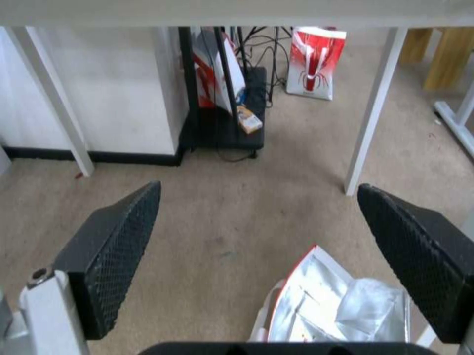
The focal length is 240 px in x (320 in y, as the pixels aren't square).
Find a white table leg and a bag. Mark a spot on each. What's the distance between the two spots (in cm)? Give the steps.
White table leg: pixel (380, 94), depth ≈ 78.4 cm
Bag: pixel (316, 47), depth ≈ 138.2 cm
Offset across the image ≈ 36.7 cm
Depth offset = 138.2 - 78.4 = 59.8 cm
Distance = √(offset across the image² + depth offset²) = √(36.7² + 59.8²) = 70.2 cm
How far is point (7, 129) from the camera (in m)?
1.166
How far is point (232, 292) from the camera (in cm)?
80.2
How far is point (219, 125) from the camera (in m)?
1.243
